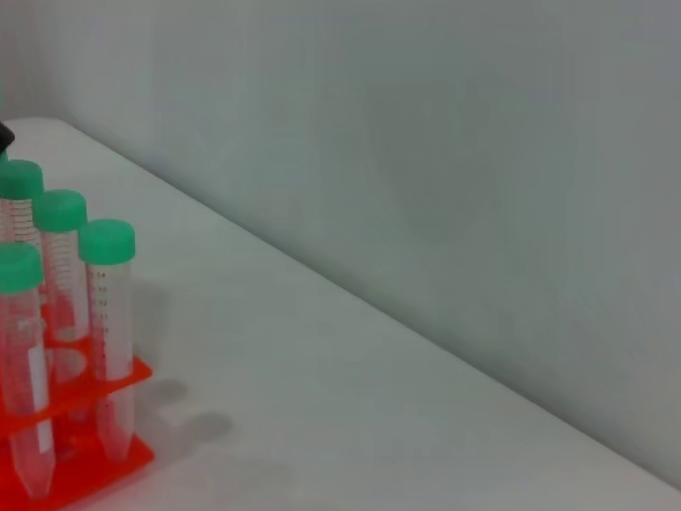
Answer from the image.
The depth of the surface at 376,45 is 454 millimeters.
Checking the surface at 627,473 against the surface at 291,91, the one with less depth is the surface at 627,473.
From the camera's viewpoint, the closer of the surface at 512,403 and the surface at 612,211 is the surface at 612,211.
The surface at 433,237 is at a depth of 465 millimeters.
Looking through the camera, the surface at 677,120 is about 343 millimeters away.
